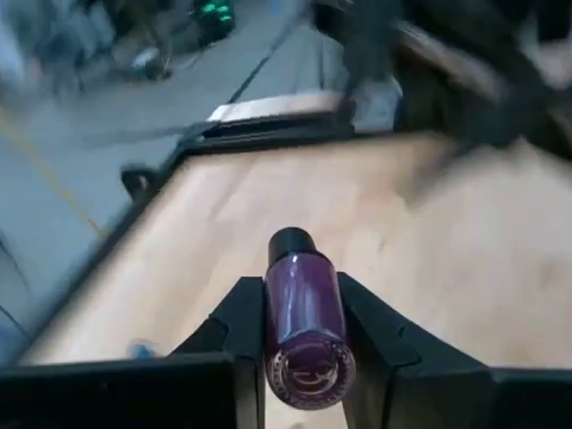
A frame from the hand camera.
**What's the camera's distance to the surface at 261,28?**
440.9 cm

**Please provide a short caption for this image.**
Robot gripper holding a small bottle above a table

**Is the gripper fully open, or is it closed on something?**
The gripper is closed on a small bottle.

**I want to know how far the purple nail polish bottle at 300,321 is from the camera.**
7.3 cm

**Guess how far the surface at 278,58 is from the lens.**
347.0 cm

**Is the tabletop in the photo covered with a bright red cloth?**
No, it is a bare, light wood-coloured surface.

